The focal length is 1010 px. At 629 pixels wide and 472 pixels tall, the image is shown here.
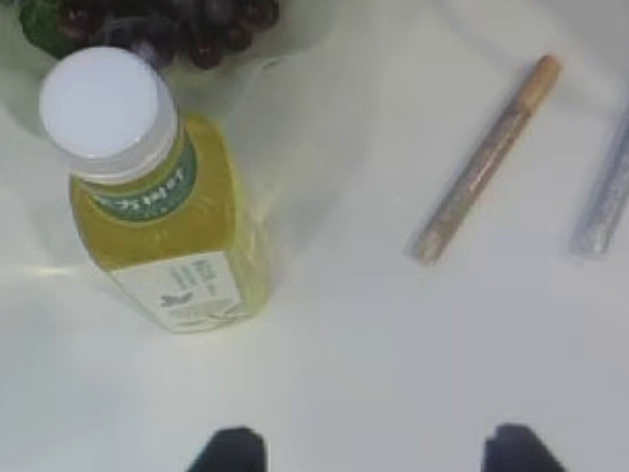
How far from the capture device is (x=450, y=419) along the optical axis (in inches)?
18.87

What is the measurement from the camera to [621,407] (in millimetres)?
477

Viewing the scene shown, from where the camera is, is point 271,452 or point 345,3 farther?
point 345,3

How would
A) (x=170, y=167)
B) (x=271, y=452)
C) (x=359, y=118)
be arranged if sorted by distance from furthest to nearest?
1. (x=359, y=118)
2. (x=271, y=452)
3. (x=170, y=167)

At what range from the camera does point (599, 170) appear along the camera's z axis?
0.513m

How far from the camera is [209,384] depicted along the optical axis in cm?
49.1

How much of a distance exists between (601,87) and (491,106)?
58mm

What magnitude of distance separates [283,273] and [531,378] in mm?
131

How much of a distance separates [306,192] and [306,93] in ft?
0.182

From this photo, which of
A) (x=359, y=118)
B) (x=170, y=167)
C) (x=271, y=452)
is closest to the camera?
(x=170, y=167)

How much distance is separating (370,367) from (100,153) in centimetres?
22.0

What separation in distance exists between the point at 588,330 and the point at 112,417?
23.3 centimetres

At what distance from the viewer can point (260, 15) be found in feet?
1.661

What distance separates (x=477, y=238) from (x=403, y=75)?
0.320ft

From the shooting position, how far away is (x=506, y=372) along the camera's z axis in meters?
0.484

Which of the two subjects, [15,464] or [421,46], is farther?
[421,46]

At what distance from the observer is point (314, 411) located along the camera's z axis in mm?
484

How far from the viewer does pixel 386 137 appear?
525 millimetres

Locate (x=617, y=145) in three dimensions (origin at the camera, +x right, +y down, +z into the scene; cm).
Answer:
(15.6, -4.7, 51.6)

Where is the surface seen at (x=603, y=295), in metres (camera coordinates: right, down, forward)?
(0.142, 0.029, 0.493)

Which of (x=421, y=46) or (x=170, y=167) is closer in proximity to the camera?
(x=170, y=167)

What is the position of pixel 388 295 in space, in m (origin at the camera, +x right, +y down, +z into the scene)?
(0.037, 0.030, 0.499)

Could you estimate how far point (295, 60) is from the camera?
0.541 metres
